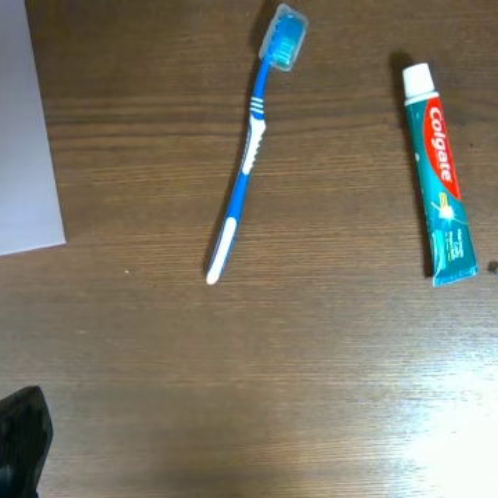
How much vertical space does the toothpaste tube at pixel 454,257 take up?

It stands 0.9 inches high.

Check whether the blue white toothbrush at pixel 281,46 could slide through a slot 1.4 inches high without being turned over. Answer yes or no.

Yes.

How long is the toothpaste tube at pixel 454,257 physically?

Around 5.7 inches, longest side.

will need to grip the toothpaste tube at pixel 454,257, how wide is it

Close to 0.9 inches.

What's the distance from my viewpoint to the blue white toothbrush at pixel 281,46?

Somewhere near 11.6 inches.

